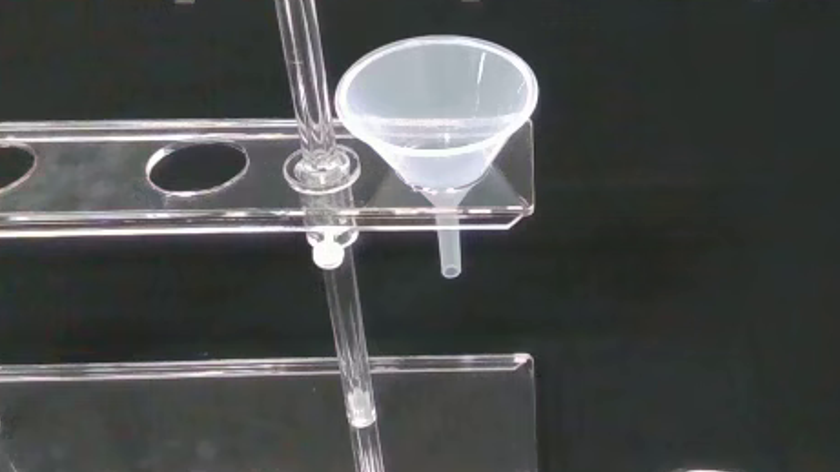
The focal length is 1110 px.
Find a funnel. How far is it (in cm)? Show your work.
Location: (434, 102)
Edges: (399, 174), (537, 83)
Span in the image = sqrt((537 - 399)^2 + (174 - 83)^2) = 165 px
Physical span: about 7.5 cm
Distance = focal length * physical span / span in the image = 1110 * 7.5 / 165 = 50.5 cm
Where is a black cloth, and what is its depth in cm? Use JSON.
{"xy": [815, 263], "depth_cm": 74.9}
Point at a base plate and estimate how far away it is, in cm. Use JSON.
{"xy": [215, 430], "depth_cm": 63.5}
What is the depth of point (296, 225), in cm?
49.7
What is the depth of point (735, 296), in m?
0.724
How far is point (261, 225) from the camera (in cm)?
49.5
